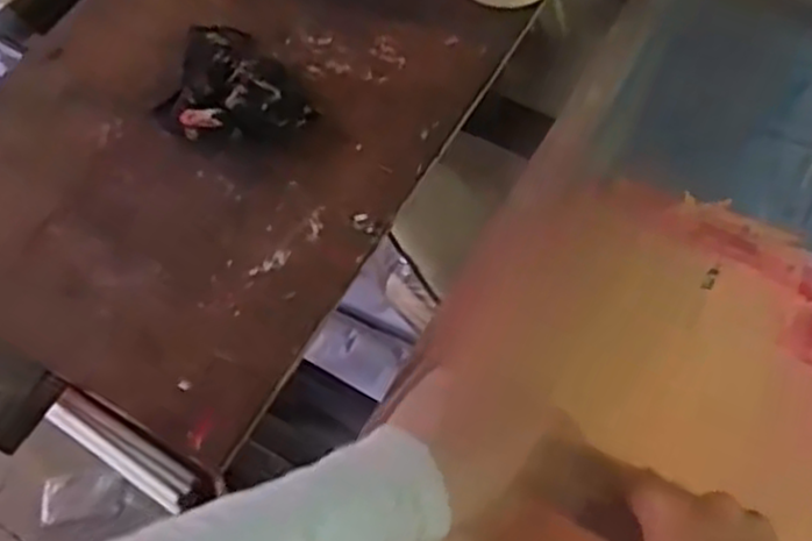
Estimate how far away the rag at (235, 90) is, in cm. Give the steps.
Endpoints: (152, 111), (317, 111)
Real size ≈ 14.5 cm
Apparent size = 317 − 152 = 165 px
Focal length ≈ 850 px
Depth = focal length × real size ÷ apparent size = 850 × 14.5 ÷ 165 = 74.7 cm
